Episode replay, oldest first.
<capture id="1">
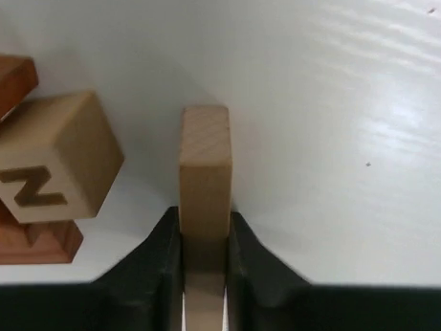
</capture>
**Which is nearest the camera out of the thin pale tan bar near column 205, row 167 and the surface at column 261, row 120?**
the thin pale tan bar near column 205, row 167

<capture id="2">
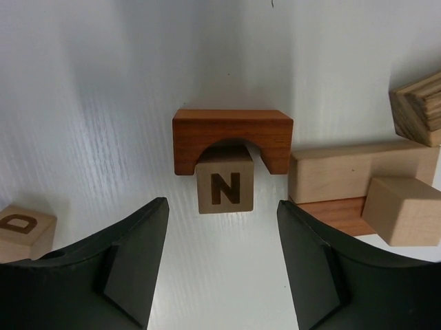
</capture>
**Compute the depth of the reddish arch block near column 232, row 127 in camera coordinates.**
approx. 5.2 in

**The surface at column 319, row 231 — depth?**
approx. 3.8 in

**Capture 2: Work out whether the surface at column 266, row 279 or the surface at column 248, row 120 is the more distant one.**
the surface at column 266, row 279

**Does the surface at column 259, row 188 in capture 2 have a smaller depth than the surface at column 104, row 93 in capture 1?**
no

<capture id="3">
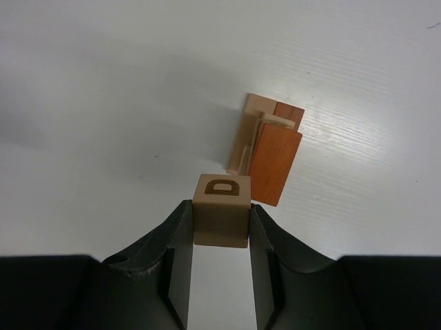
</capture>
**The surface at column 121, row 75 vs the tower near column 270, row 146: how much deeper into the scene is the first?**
approx. 3.6 in

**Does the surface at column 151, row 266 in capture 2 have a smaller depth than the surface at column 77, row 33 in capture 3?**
yes

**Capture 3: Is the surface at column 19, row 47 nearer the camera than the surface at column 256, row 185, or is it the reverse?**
the surface at column 256, row 185

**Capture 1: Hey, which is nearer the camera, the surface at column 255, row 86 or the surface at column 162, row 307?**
the surface at column 162, row 307

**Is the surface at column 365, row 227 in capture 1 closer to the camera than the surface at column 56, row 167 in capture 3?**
yes

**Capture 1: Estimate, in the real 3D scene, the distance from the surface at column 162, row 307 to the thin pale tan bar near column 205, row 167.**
approx. 1.8 in

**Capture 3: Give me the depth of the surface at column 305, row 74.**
approx. 11.2 in

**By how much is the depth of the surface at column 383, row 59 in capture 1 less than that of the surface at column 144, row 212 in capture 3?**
9.0 in

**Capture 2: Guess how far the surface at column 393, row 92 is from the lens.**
approx. 6.2 in

